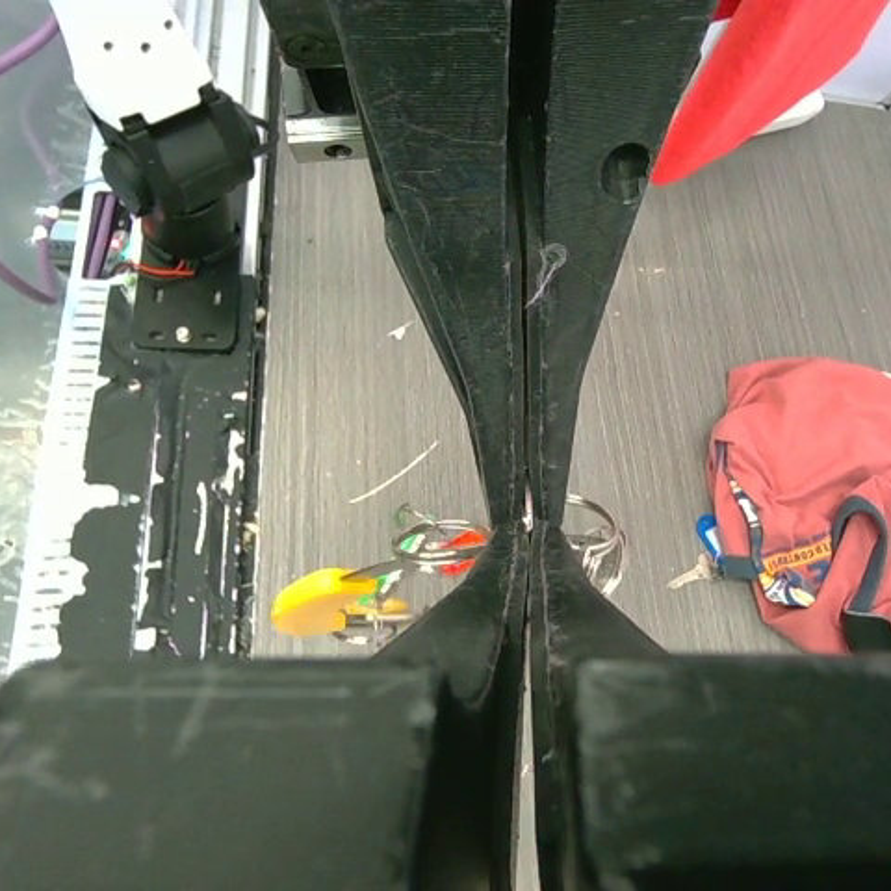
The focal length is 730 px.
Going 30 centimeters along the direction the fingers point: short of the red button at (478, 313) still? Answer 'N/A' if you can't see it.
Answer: N/A
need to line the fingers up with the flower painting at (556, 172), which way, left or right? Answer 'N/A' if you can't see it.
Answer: N/A
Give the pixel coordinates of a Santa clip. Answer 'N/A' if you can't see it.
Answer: N/A
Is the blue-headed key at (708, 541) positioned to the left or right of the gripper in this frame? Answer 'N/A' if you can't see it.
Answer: right
